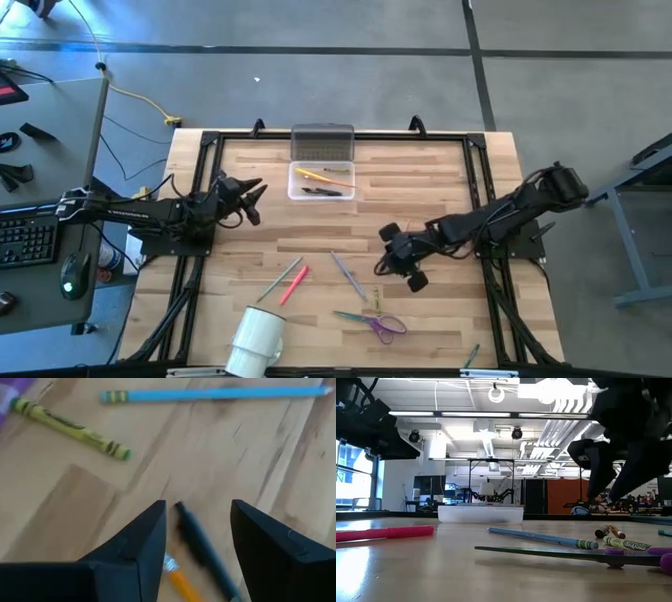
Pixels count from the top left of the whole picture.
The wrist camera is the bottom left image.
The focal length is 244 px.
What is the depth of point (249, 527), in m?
0.080
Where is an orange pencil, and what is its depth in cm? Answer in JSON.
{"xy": [179, 578], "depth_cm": 14.6}
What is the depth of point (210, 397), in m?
0.187
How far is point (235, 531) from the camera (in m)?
0.094
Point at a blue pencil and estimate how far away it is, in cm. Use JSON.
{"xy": [217, 393], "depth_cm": 18.7}
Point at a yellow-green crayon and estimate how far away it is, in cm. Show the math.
Location: (70, 428)
Edge pixels: (13, 402), (129, 455)
Size in the image = sqrt((129 - 13)^2 + (455 - 402)^2) = 128 px
True size: about 8.5 cm
Distance from the camera = focal length * true size / size in the image = 244 * 8.5 / 128 = 16.2 cm
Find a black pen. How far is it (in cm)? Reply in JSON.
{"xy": [201, 542], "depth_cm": 15.4}
